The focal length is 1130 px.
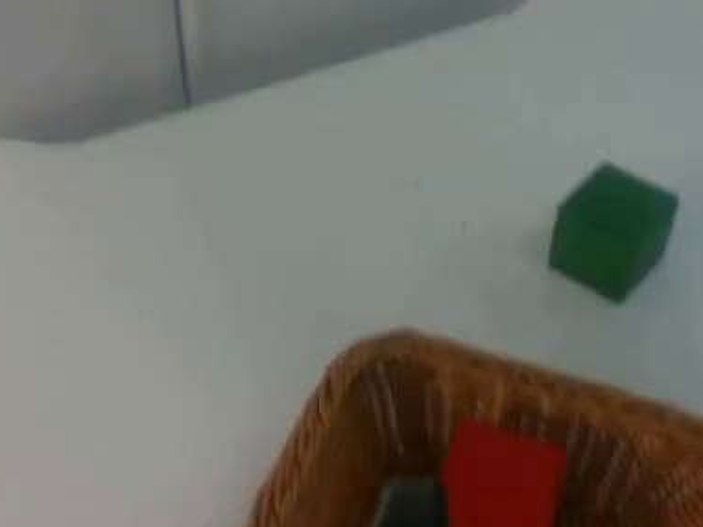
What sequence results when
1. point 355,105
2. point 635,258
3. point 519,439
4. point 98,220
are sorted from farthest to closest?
point 355,105, point 98,220, point 635,258, point 519,439

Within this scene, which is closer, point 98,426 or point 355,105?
point 98,426

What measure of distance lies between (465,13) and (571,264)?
0.970 feet

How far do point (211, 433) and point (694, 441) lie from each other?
0.744ft

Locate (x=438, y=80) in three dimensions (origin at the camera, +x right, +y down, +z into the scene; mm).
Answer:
(59, -124, 762)

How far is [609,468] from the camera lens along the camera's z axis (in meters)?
0.497

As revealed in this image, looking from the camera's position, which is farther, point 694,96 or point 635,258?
point 694,96

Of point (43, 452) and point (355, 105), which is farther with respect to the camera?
point (355, 105)

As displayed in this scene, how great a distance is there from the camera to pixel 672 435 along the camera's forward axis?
47.8 centimetres

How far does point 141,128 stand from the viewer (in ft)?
2.356

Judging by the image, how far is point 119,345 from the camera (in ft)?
1.943

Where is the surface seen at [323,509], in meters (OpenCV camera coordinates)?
(-0.011, 0.103, 0.479)

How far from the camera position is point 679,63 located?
0.782 metres

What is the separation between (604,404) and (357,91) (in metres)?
0.333

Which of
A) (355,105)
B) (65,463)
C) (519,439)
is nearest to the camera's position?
(519,439)

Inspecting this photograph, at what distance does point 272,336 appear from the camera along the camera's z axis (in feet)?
1.963

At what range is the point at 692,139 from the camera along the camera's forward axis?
2.371 feet

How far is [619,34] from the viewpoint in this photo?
80.7cm

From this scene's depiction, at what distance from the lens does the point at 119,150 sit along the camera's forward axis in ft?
2.307

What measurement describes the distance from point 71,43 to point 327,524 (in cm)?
35.8

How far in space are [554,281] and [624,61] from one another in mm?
227

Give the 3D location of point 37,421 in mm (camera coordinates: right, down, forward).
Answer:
(-151, 76, 559)

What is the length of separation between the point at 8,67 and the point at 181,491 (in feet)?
0.971
